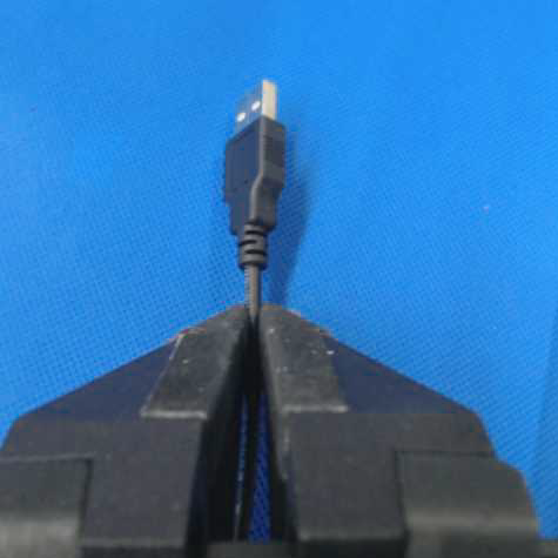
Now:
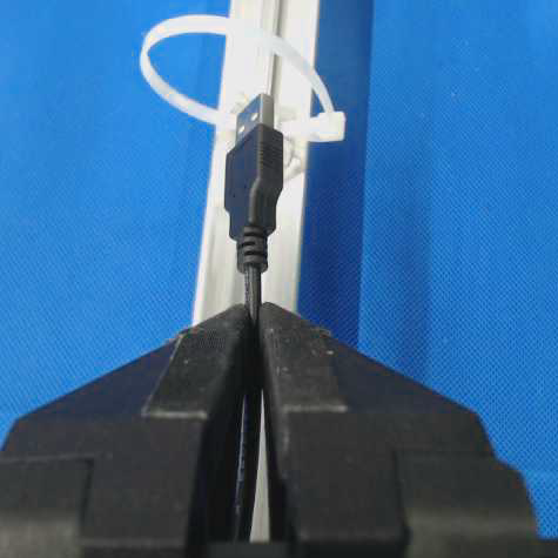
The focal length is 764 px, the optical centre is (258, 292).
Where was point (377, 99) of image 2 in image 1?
out of view
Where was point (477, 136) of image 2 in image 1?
out of view
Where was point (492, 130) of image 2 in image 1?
out of view
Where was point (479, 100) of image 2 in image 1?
out of view
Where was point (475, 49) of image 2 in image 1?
out of view
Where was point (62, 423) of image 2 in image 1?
on the gripper
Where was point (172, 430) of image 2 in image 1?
on the gripper
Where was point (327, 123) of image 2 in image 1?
out of view
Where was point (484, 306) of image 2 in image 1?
out of view
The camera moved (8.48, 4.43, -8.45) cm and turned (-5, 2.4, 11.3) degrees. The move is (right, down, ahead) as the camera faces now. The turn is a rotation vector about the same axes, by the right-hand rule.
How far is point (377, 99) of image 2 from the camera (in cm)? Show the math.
Match in image 1: out of view, so can't triangulate
Estimated depth ≈ 27.6 cm
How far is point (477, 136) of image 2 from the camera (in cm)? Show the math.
Match in image 1: out of view, so can't triangulate
Estimated depth ≈ 27.3 cm
